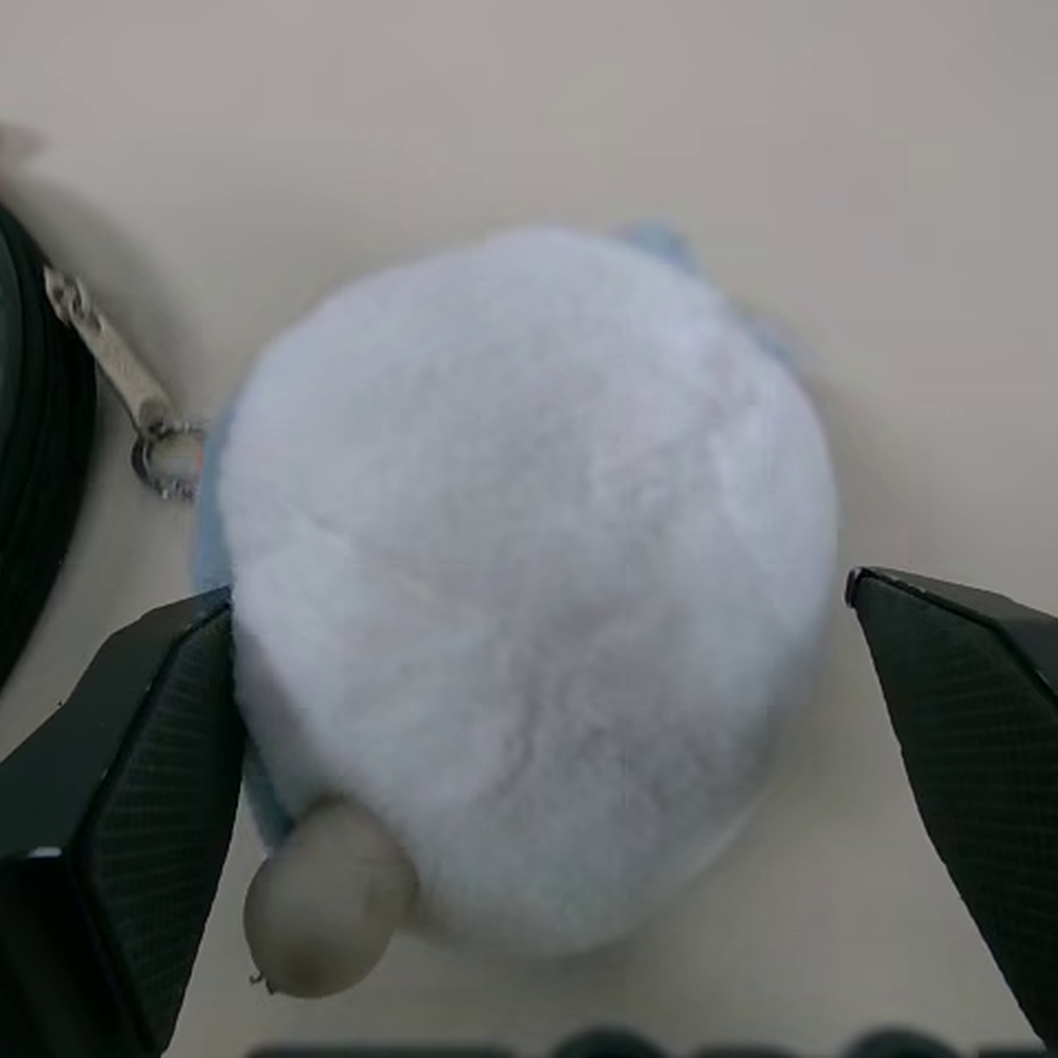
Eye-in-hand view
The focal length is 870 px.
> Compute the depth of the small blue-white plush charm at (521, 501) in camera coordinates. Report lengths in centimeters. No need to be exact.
Looks like 9 centimeters.
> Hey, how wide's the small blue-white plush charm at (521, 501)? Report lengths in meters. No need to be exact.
About 0.07 meters, judging by the image.
